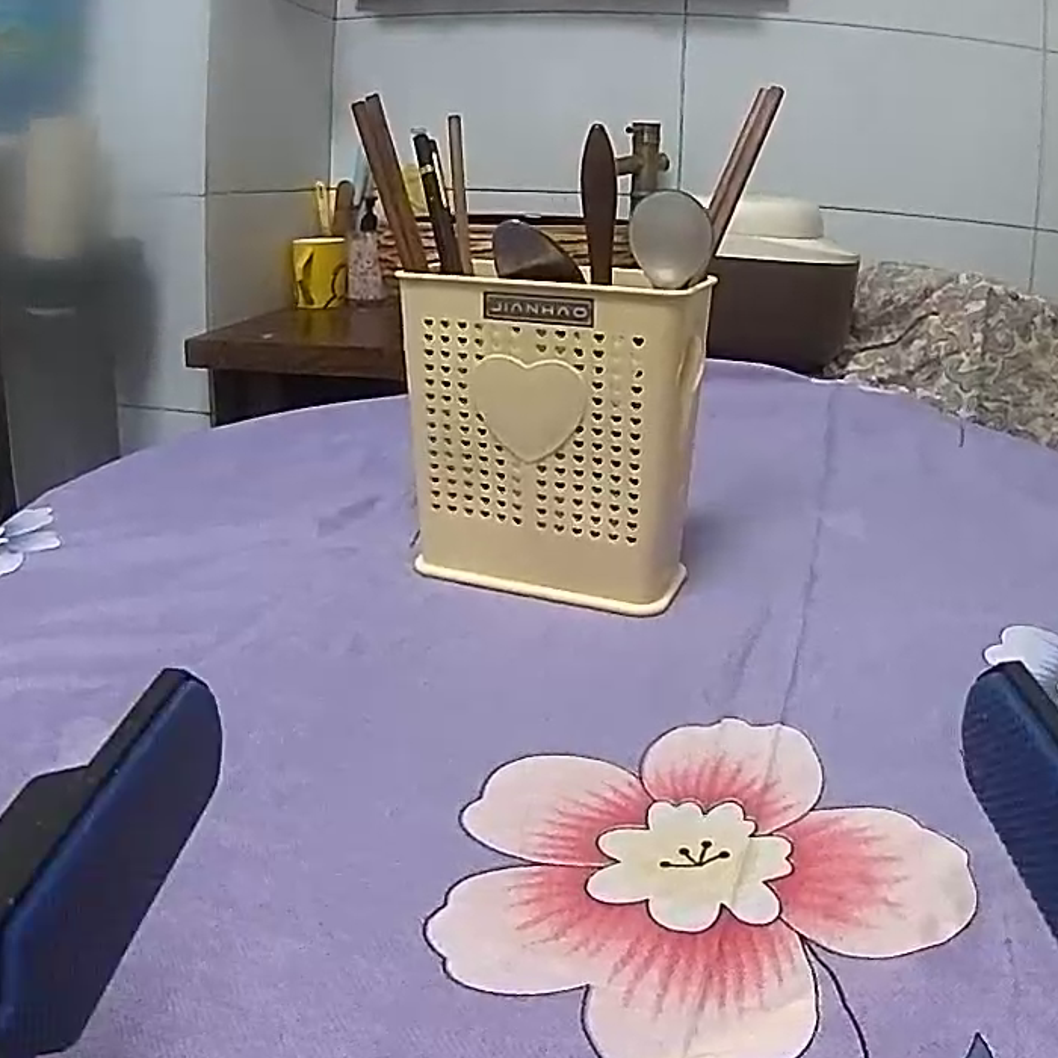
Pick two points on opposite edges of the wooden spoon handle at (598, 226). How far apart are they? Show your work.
Physical size ≈ 6.8 cm
Endpoints: (598, 126), (598, 283)
Size in the image = 283 − 126 = 157 px
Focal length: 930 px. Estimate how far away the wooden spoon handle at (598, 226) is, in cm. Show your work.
Distance = focal length × physical size ÷ size in the image = 930 × 6.8 ÷ 157 = 40.3 cm
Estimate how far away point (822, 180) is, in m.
1.420
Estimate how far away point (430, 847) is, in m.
0.271
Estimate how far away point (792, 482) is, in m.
0.617
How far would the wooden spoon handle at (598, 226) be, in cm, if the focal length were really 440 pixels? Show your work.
Distance = focal length × physical size ÷ size in the image = 440 × 6.8 ÷ 157 = 19.1 cm
